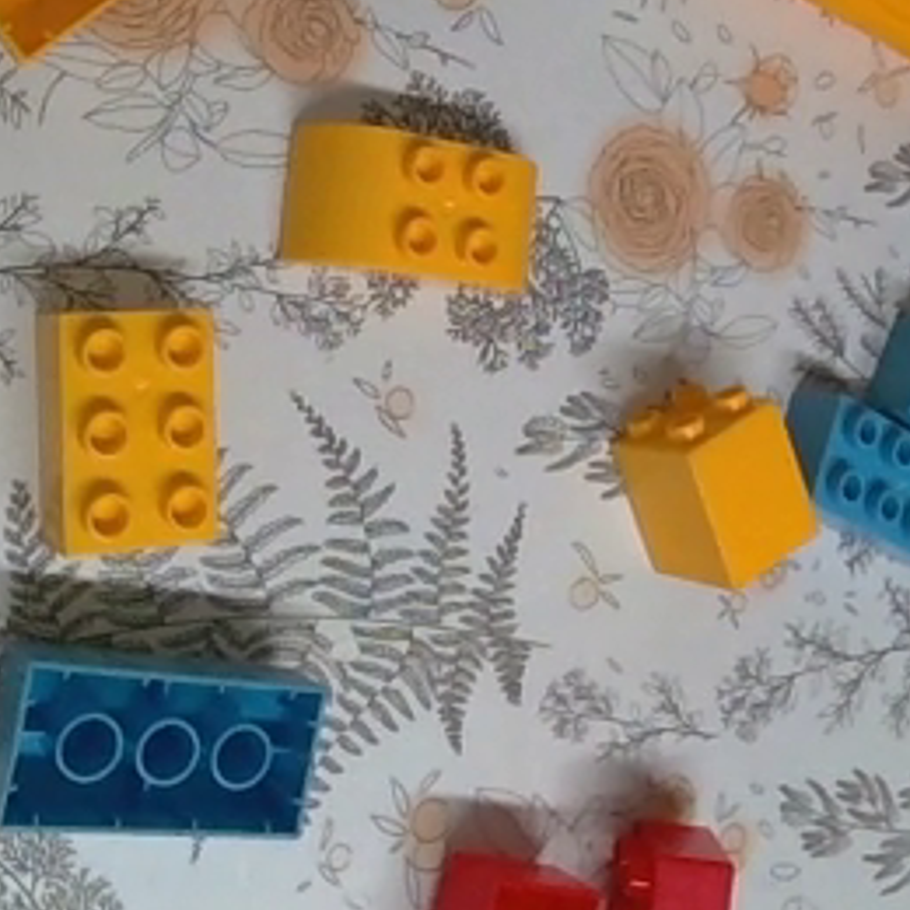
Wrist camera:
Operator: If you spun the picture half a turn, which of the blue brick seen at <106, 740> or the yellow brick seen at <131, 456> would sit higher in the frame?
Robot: The blue brick.
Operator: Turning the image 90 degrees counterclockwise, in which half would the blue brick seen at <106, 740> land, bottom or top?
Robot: Bottom.
